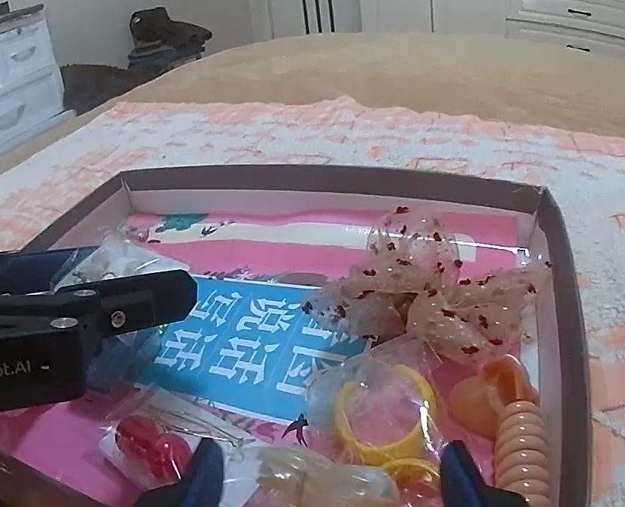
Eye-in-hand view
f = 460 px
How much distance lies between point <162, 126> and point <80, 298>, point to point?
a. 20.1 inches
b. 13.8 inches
a
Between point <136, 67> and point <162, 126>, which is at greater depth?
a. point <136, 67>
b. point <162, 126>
a
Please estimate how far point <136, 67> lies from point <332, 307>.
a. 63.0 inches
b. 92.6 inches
b
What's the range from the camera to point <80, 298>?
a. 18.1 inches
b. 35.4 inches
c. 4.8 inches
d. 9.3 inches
c
